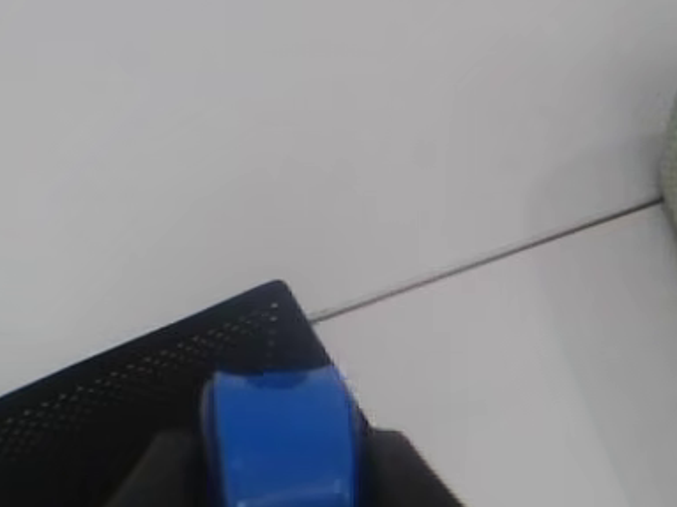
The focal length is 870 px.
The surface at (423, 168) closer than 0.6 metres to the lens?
yes
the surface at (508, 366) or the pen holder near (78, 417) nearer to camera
pen holder near (78, 417)
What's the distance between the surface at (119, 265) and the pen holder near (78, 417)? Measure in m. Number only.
0.133
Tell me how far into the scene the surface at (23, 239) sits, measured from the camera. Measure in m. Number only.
0.270
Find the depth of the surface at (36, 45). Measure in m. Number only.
0.311
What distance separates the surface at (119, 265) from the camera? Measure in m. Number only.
0.270
